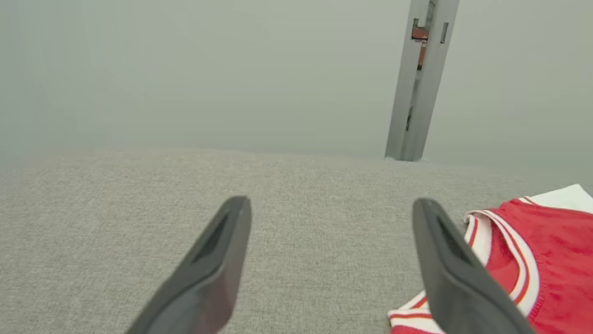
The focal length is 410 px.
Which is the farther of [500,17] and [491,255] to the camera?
[500,17]

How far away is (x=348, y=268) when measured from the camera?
0.292m

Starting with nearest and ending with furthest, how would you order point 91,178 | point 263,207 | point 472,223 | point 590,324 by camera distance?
point 590,324 → point 472,223 → point 263,207 → point 91,178

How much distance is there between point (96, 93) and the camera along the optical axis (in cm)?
76.8

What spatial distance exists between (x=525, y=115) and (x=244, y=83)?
539 millimetres

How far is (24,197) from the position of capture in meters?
0.379

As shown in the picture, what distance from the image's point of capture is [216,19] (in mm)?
703

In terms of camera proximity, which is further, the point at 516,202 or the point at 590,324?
the point at 516,202

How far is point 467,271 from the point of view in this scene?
7.7 centimetres

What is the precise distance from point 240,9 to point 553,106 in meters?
0.607

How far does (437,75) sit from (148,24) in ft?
1.698

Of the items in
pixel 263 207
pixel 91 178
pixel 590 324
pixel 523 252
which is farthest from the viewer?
pixel 91 178

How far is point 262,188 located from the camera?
0.394 meters

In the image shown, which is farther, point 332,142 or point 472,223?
point 332,142

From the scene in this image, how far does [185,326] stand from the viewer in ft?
0.228

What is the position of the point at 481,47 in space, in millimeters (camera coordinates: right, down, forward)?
(328, -212, 706)

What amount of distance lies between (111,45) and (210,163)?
423 millimetres

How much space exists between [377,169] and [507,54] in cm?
43.7

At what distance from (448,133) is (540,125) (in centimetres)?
18.0

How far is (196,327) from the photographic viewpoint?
0.235ft

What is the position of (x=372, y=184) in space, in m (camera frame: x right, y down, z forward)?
(0.079, 0.018, 0.414)

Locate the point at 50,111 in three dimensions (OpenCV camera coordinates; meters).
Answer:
(-0.469, -0.106, 0.786)

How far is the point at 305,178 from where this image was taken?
420mm
